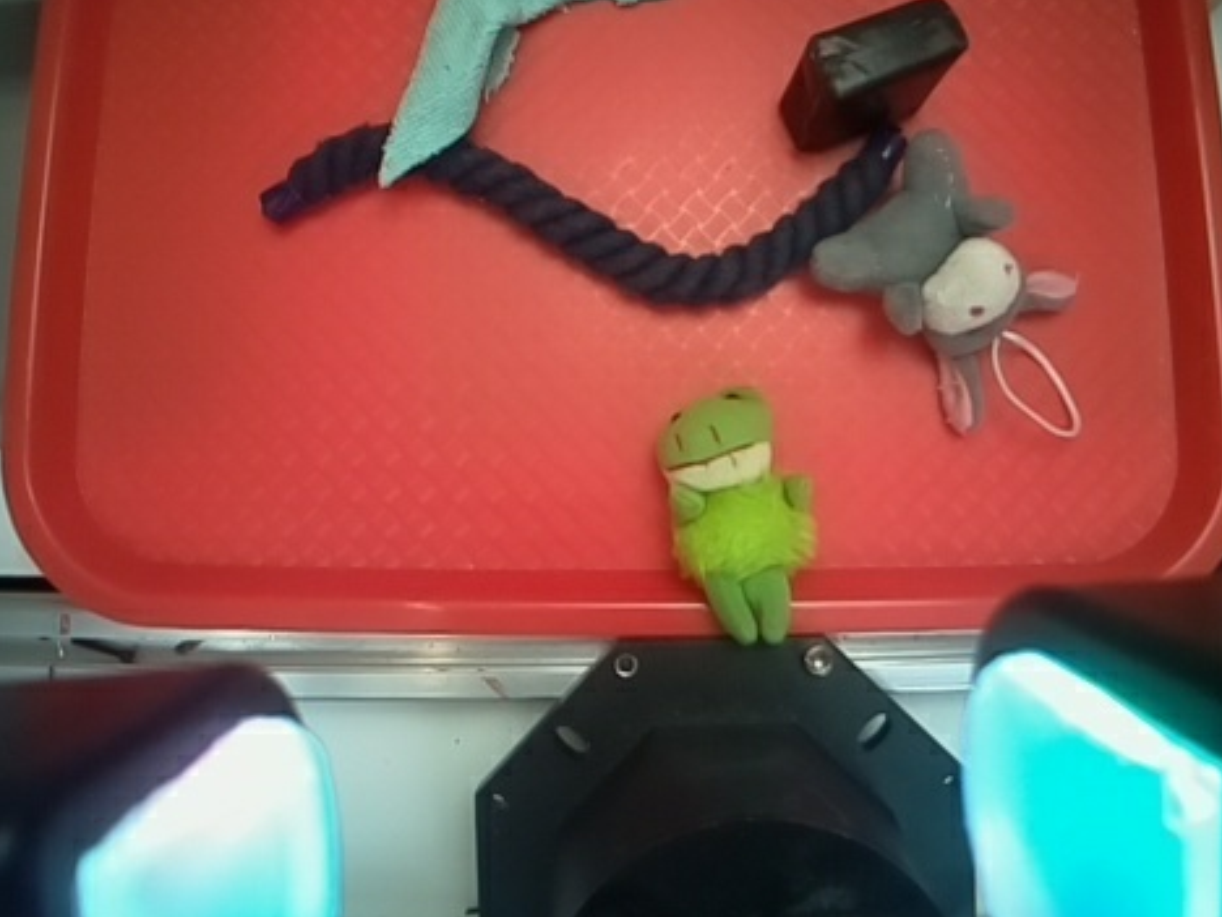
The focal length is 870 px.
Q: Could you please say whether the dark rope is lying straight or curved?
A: The rope is lying in a curve.
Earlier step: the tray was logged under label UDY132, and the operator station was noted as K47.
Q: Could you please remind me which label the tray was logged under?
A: UDY132
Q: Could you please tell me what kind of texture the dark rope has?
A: The rope has a twisted, spiral texture.
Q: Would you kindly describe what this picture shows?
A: A red tray holds a dark rope, a black block, a piece of teal fabric, and gray and green plush toys, with parts of a gripper visible at the bottom.
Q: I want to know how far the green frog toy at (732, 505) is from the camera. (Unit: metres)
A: approx. 0.25 m
